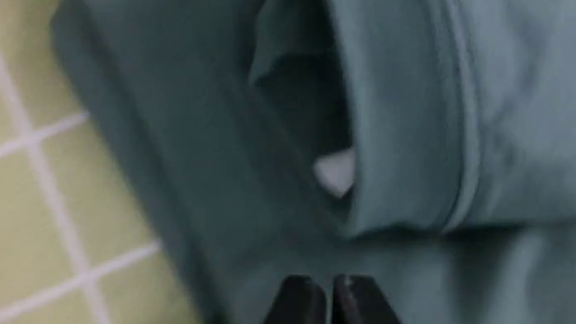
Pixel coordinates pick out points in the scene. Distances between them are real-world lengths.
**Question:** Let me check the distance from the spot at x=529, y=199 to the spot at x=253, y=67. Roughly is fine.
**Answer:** 8 cm

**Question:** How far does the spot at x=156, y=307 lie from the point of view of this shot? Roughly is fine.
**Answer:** 21 cm

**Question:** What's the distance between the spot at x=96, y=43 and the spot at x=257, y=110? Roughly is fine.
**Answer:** 5 cm

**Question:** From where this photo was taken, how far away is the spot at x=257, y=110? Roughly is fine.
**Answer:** 20 cm

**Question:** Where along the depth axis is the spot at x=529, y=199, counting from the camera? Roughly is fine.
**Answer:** 18 cm

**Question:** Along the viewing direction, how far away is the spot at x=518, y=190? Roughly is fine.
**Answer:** 18 cm

